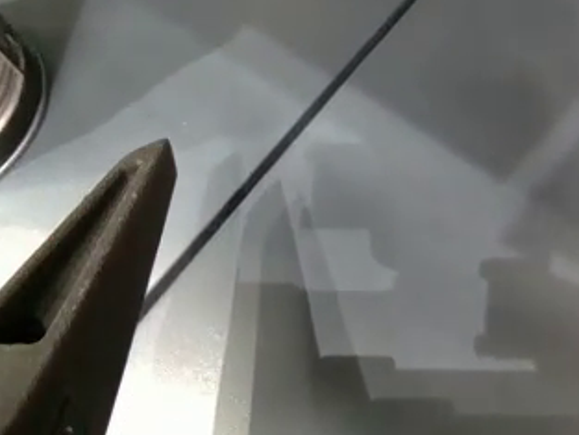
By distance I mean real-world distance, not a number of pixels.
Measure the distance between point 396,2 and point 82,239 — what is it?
5.78 inches

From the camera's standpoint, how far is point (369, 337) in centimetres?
16.4

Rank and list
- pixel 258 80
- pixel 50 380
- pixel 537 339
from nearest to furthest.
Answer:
pixel 50 380 < pixel 537 339 < pixel 258 80

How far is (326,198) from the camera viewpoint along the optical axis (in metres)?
0.180

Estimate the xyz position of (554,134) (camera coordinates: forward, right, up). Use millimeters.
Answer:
(177, 82, 26)

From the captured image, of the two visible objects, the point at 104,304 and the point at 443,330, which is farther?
the point at 443,330

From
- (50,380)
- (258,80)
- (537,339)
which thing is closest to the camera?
(50,380)

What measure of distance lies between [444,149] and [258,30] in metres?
0.076

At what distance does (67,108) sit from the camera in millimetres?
203

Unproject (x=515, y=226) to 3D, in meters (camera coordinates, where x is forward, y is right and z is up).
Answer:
(0.169, 0.065, -0.003)

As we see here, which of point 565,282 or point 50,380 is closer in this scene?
point 50,380

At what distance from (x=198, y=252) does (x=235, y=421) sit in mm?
47

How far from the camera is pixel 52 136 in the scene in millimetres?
200

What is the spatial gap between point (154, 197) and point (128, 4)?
0.128m

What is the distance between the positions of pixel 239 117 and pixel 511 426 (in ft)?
0.391

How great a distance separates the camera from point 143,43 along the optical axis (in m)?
0.209

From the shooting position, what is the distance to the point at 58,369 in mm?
79

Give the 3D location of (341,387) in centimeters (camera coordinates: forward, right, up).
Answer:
(16.1, 1.4, -4.4)

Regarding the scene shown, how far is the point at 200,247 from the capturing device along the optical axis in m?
0.180

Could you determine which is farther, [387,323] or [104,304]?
[387,323]

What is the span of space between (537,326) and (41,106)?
16.6 cm

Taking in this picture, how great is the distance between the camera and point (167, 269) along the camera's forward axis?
178 millimetres

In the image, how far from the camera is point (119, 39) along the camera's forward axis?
210mm
